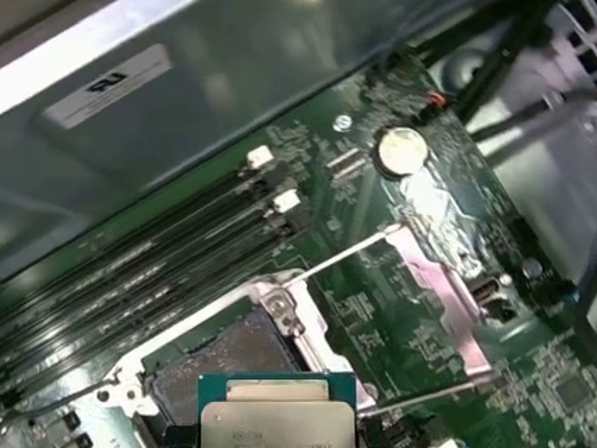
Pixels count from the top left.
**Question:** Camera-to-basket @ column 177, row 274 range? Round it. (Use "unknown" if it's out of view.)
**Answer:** unknown

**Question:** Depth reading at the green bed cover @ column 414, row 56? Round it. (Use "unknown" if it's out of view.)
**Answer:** unknown

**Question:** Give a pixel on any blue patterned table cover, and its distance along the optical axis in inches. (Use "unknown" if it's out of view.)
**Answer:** unknown

